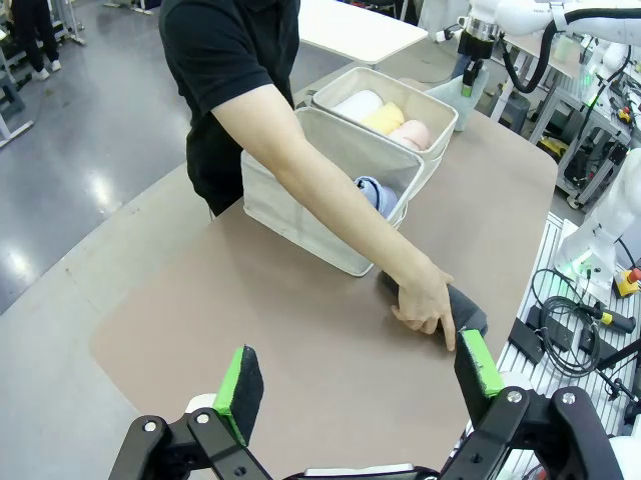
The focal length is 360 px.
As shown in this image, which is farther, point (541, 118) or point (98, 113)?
point (98, 113)

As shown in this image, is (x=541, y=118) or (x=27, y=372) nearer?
(x=27, y=372)

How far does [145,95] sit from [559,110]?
3.32m

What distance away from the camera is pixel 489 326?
2.025 ft

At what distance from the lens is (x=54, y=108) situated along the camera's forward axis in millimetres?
2250

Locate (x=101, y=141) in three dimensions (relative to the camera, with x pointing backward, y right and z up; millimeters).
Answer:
(-2063, -1466, 696)

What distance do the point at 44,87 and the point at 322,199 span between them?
3499 millimetres

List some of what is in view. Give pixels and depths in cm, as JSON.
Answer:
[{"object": "pink rolled towel", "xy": [411, 135], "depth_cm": 79.4}]

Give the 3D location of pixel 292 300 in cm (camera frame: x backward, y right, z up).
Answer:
(-61.4, -4.6, -9.5)

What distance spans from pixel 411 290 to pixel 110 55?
3.67m

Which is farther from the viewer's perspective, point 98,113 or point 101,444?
point 98,113

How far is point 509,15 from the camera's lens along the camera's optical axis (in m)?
0.57

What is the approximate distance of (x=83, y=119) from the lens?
218.5 centimetres

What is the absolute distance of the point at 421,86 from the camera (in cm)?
108.6

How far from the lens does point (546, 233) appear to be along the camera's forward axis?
38.30 inches

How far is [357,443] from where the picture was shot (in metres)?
0.49

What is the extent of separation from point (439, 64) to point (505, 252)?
3.22 m

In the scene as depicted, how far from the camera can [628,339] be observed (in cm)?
78.5
